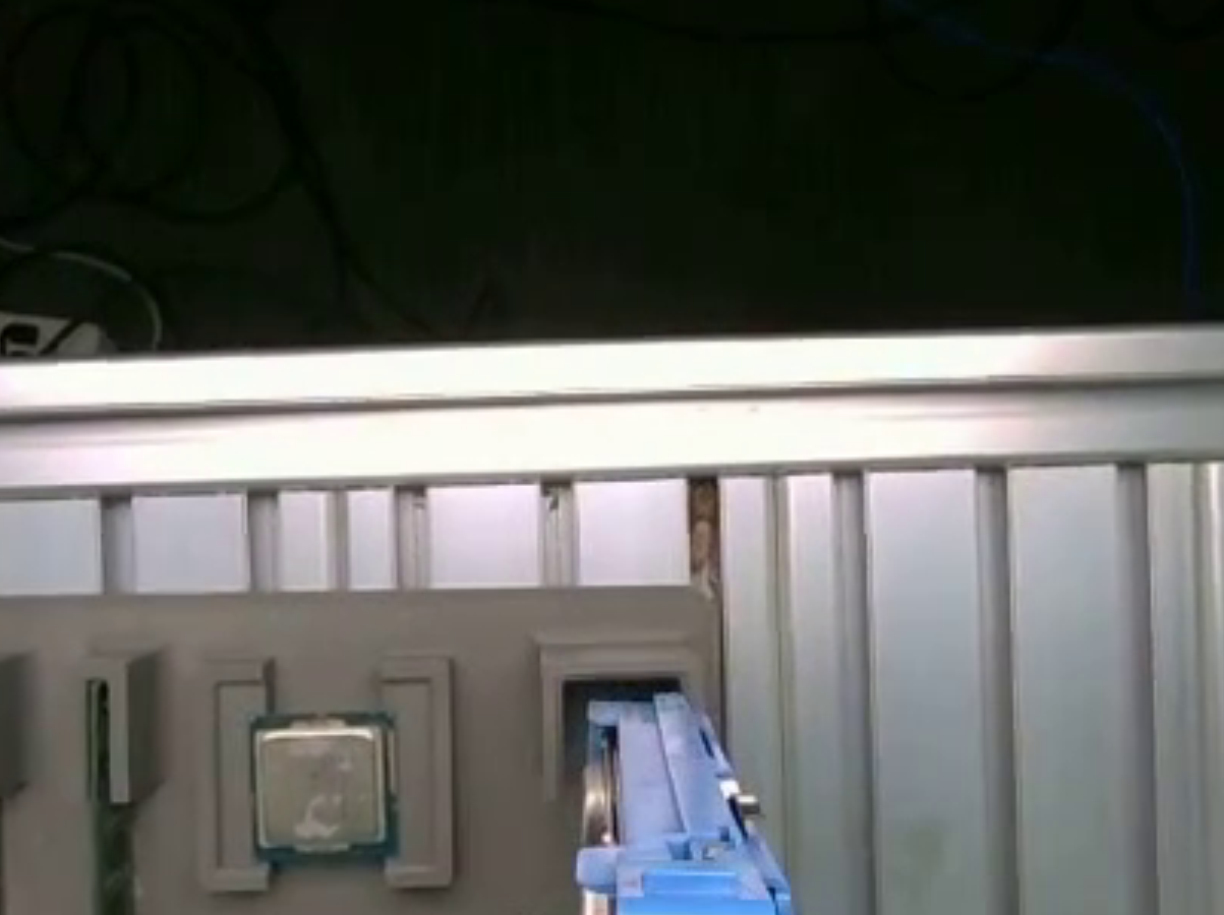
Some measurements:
Is the processor chip at <325, 788> narrow enough to fit in a gripper that opens to 1.7 cm?
1. Yes 2. No
2. No
Picture the camera frozen in place: which way must the processor chip at <325, 788> move to reach the horizontal centre of the image?
1. right 2. left
1. right
